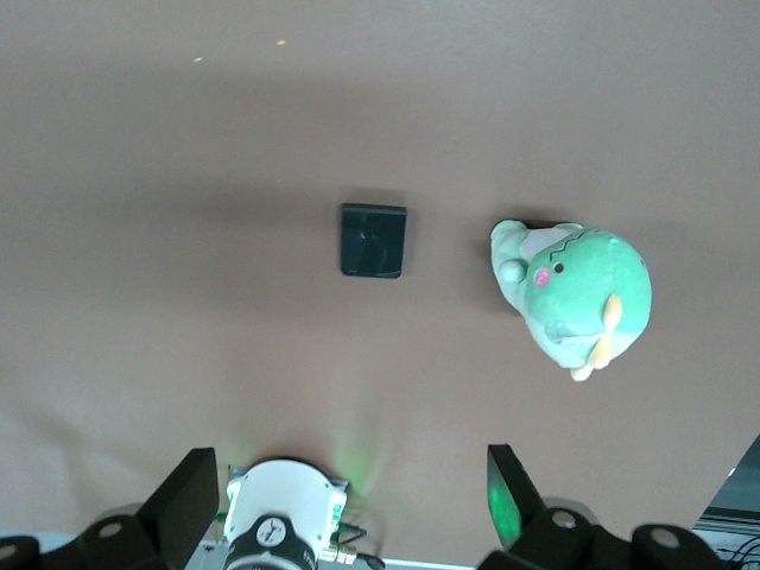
Operator: How far ahead along the tool axis is the green plush toy from the TCP (centimetres)? Round it. Tell me briefly.
Robot: Around 21 cm forward.
Operator: In tool terms, how much left/right and up/down until the tool tip points at the green plush toy (centimetres)? Round it. Tell me briefly.
Robot: About 17 cm right and 4 cm up.
